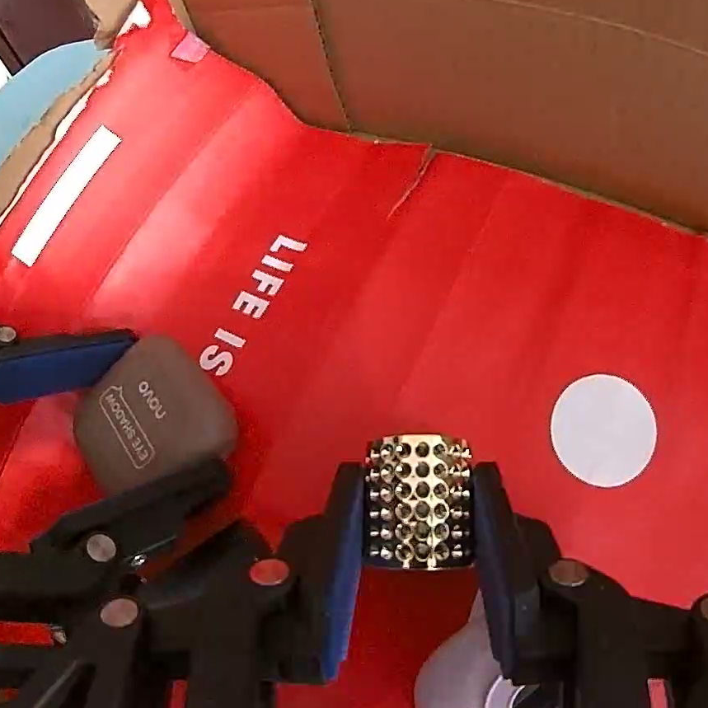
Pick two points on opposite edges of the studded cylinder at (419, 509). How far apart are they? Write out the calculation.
True size ~ 3.0 cm
Edge pixels: (419, 433), (419, 569)
Apparent size = 569 - 433 = 136 px
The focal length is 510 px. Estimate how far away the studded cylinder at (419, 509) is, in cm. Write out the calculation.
Depth = focal length * true size / apparent size = 510 * 3.0 / 136 = 11.2 cm
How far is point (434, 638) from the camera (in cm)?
11.3
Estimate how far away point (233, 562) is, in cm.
11.2
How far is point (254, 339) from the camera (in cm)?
15.6
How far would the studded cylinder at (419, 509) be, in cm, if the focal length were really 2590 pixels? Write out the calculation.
Depth = focal length * true size / apparent size = 2590 * 3.0 / 136 = 57.1 cm
